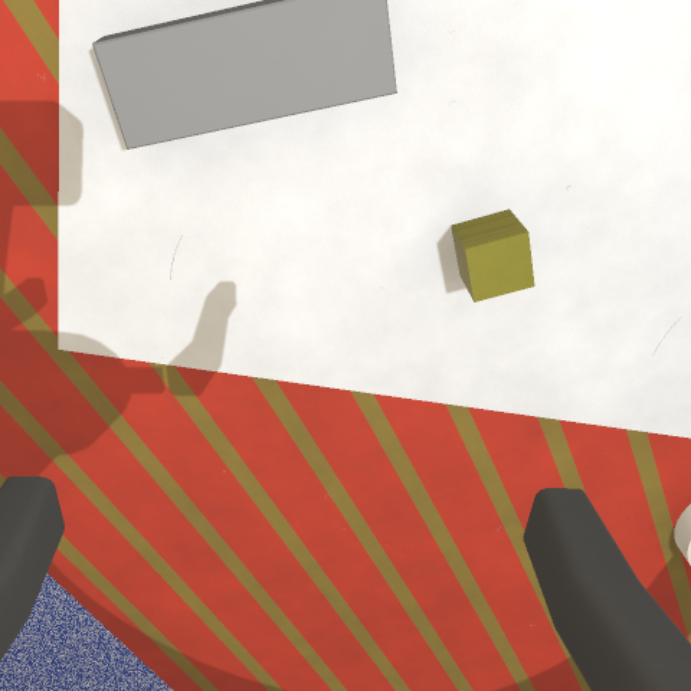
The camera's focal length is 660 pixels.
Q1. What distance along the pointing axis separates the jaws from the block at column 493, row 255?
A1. It's 24 centimeters.

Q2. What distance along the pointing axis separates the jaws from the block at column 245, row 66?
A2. It's 24 centimeters.

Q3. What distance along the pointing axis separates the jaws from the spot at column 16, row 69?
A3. It's 27 centimeters.

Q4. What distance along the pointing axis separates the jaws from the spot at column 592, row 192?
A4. It's 28 centimeters.

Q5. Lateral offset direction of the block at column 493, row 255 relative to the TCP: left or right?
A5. From what I can see, right.

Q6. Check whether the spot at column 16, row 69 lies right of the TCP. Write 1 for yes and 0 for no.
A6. 0

